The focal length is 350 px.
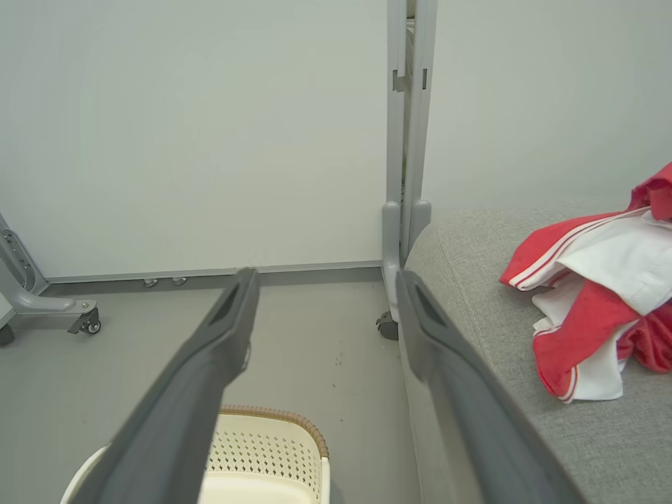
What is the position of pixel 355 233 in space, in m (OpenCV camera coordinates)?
(0.047, -0.044, 0.828)

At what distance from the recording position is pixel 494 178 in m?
0.75

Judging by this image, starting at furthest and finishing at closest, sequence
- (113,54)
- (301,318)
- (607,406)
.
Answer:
(301,318) > (113,54) > (607,406)

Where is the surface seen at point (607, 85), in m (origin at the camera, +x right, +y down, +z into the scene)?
(0.507, -0.310, 0.652)

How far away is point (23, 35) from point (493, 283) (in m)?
0.90

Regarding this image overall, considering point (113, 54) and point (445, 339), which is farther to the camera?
point (113, 54)

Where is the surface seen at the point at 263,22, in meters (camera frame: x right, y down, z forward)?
(-0.128, -0.408, 0.594)

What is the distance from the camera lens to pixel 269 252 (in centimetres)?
85.6

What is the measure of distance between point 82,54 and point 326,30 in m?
0.47

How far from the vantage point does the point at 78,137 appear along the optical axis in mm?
693

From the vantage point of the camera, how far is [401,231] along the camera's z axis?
0.82m

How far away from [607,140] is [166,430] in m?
0.91

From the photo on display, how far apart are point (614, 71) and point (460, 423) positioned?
0.84 m

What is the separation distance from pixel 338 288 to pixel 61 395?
0.66 meters

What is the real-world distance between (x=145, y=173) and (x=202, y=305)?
1.169 feet

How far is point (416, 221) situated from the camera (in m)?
0.79

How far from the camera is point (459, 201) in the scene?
0.78 metres

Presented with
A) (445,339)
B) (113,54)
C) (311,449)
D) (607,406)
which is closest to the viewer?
(445,339)

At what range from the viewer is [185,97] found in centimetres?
65.8

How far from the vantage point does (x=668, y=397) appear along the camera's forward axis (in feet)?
0.76

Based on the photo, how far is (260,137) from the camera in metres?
0.70

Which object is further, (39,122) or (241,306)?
(39,122)

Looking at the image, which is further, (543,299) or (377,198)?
(377,198)
